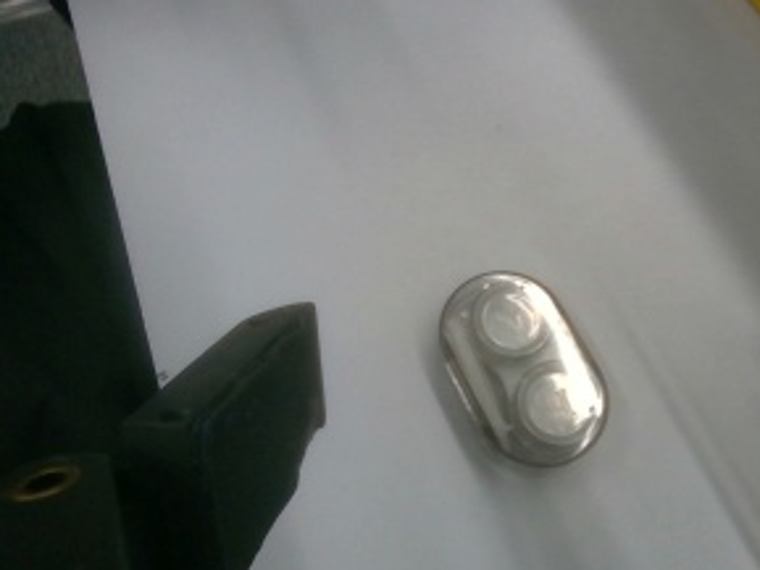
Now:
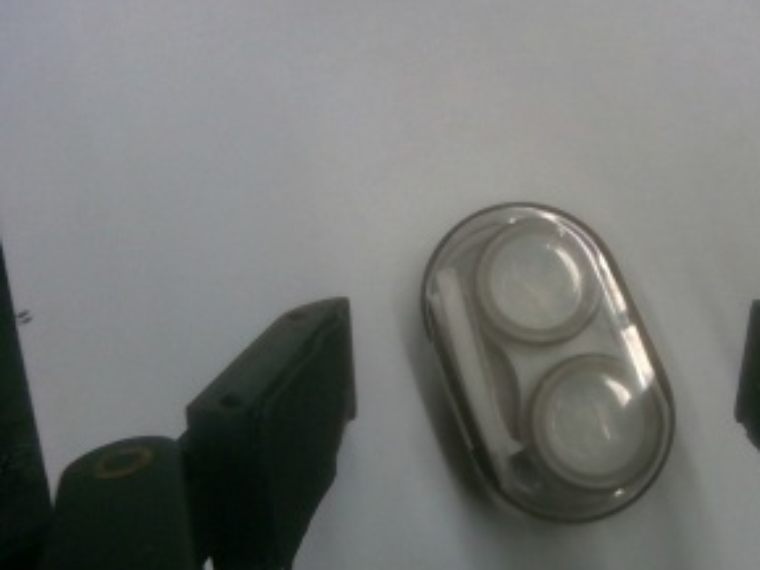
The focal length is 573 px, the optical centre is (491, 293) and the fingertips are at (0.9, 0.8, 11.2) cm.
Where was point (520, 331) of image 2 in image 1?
[503, 351]
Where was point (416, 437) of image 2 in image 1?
[439, 434]
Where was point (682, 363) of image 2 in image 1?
[613, 369]
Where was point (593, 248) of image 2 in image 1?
[545, 296]
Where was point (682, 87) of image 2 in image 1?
[595, 196]
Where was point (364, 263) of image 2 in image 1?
[396, 323]
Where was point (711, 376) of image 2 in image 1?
[635, 378]
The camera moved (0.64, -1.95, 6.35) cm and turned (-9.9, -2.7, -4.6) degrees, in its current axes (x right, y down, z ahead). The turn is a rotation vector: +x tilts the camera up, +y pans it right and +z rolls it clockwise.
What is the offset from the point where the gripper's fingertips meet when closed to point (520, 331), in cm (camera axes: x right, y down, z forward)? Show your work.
Match in image 1: (503, 351)
Lens distortion: small
Without the rotation = (503, 351) rotated by (9.9, 2.7, 4.6) degrees = (529, 254)
Parallax in y = 254 - 331 = -77 px
Pixels from centre = 254 - 293 = -39 px
Depth = (focal length * move down - pixels from centre * move ahead) / parallax = (573 * (-1.95) - (-39) * 6.35) / (-77) = (-1117.35 - (-247.65)) / (-77) = -869.7 / (-77) = 11.3 cm
Right of the camera = (x - centre x) * depth / focal length = (520 - 491) * 11.3 / 573 = 0.6 cm
Down from the camera = (y - centre y) * depth / focal length = (331 - 293) * 11.3 / 573 = 0.7 cm
Offset = (right, down, depth) - fingertips = (0.6, 0.7, 11.3) - (0.9, 0.8, 11.2) = (-0.3, -0.1, 0.1) cm
If I closed now, would that point be between the fingertips? yes
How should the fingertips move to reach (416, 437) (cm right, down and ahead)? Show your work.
Match in image 1: (439, 434)
Lens distortion: small
Without the rotation = (439, 434) rotated by (9.9, 2.7, 4.6) degrees = (460, 329)
Parallax in y = 329 - 437 = -108 px
Pixels from centre = 329 - 293 = 36 px
Depth = (focal length * move down - pixels from centre * move ahead) / parallax = (573 * (-1.95) - 36 * 6.35) / (-108) = (-1117.35 - 228.6) / (-108) = -1345.95 / (-108) = 12.5 cm
Right of the camera = (x - centre x) * depth / focal length = (416 - 491) * 12.5 / 573 = -1.6 cm
Down from the camera = (y - centre y) * depth / focal length = (437 - 293) * 12.5 / 573 = 3.1 cm
Offset = (right, down, depth) - fingertips = (-1.6, 3.1, 12.5) - (0.9, 0.8, 11.2) = (-2.5, 2.3, 1.3) cm
If I closed now, would that point be between the fingertips? no
